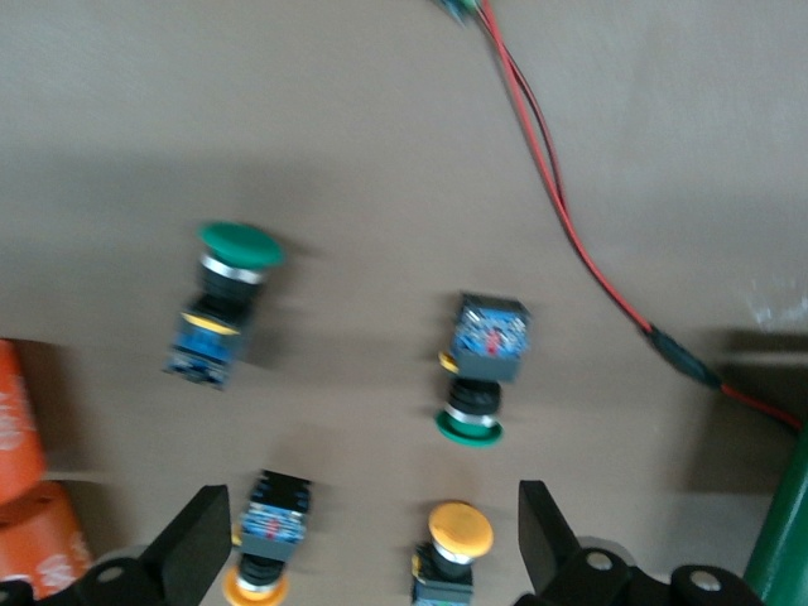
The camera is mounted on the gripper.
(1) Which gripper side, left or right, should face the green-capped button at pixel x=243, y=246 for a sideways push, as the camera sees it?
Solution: Left
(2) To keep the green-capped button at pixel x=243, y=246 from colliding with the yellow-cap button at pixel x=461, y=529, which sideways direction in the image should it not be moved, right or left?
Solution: Right
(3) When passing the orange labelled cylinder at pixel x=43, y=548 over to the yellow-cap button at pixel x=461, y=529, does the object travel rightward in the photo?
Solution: Yes
